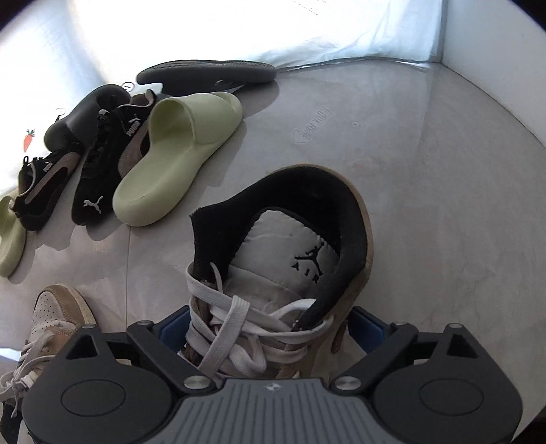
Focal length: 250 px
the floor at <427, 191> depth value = 253 mm
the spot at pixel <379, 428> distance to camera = 40 mm
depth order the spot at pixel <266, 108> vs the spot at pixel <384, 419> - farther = the spot at pixel <266, 108>
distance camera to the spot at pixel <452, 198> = 243 mm
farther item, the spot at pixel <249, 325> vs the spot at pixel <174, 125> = the spot at pixel <174, 125>
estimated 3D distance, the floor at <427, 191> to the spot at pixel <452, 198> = 35 mm
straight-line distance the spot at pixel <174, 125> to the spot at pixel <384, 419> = 383 mm
